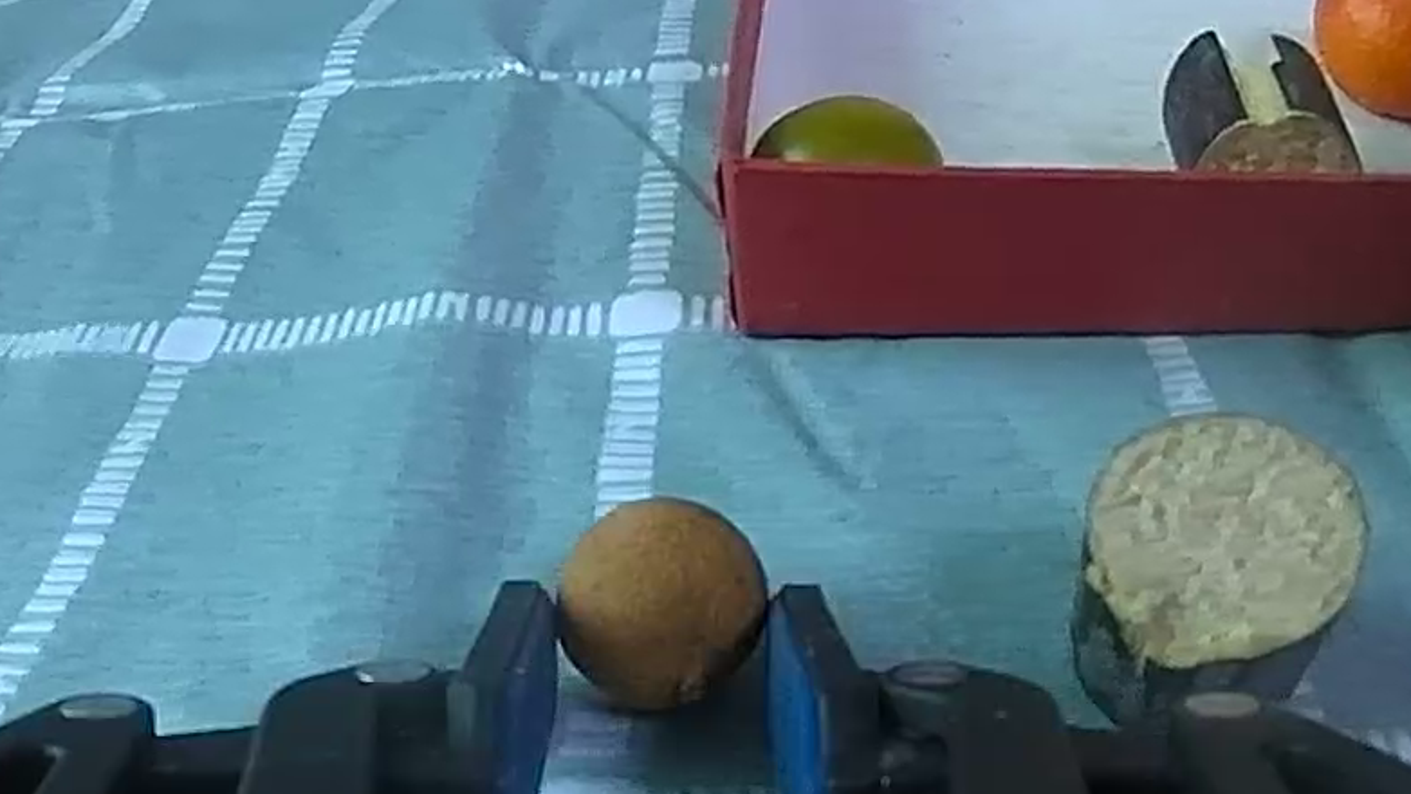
Prompt: Does reaching the green tomato at <830, 125> with the camera take a longer move than reaching the small round brown fruit at <661, 598>?
Response: yes

Prompt: If the small round brown fruit at <661, 598> and the green tomato at <830, 125> were towed in a line straight toward the camera, would the green tomato at <830, 125> be in front?
Response: no

